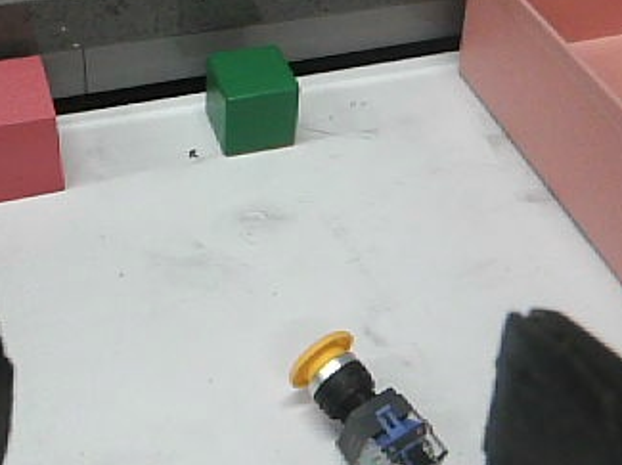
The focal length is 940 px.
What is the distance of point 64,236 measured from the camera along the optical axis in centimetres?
54.0

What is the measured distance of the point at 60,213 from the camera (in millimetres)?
552

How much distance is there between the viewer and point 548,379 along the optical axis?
99 millimetres

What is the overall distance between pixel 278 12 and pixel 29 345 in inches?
10.53

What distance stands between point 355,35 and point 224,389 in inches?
11.38

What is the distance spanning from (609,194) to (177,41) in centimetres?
28.4

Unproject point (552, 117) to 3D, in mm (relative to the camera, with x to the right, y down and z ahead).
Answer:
(145, -69, 570)

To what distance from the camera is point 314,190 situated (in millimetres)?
584

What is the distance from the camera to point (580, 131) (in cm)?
54.4

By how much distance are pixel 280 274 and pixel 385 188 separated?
0.322 feet

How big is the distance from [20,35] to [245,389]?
254 millimetres

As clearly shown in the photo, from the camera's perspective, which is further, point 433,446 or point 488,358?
point 488,358

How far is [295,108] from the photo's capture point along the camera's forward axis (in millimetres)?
586

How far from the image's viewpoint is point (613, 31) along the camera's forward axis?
0.717 meters

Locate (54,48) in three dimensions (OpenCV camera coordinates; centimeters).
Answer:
(-15.9, -11.4, 57.0)

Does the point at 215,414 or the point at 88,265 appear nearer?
the point at 215,414

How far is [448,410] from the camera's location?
0.486 m

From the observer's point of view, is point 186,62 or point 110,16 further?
point 186,62

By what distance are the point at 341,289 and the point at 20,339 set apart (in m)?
0.176

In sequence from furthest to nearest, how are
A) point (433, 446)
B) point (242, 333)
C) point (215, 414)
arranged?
point (242, 333)
point (215, 414)
point (433, 446)

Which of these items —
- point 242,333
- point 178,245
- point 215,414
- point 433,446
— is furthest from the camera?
point 178,245

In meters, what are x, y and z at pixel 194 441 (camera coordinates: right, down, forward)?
(-0.056, 0.099, 0.460)

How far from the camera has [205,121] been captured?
618 millimetres
